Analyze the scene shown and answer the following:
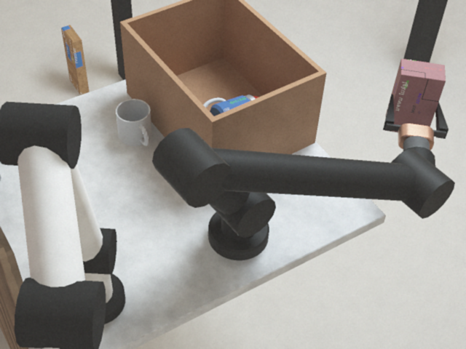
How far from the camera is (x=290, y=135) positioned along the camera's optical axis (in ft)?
5.571

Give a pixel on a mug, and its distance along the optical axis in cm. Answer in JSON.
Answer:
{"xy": [137, 129], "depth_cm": 171.4}

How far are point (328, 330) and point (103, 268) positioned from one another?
124.2 cm

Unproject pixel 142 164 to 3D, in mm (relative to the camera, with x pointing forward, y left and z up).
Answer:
(1714, 212, 23)

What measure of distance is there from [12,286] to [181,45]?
94.7 centimetres

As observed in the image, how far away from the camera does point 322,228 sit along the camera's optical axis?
160.3cm

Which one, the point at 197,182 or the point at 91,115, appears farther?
the point at 91,115

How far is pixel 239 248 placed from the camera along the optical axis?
4.976 feet

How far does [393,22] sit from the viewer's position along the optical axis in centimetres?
351.0

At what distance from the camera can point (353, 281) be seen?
8.202ft

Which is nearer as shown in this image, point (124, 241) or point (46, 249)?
point (46, 249)

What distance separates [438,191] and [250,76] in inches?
25.47

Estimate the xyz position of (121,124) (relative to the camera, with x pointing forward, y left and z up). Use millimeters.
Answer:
(1712, 259, 116)

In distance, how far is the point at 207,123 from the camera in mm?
1524

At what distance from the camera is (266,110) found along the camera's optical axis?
5.196ft

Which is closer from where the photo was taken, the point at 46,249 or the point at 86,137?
the point at 46,249

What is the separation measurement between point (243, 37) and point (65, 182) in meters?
1.013

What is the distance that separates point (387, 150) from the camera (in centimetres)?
292.7
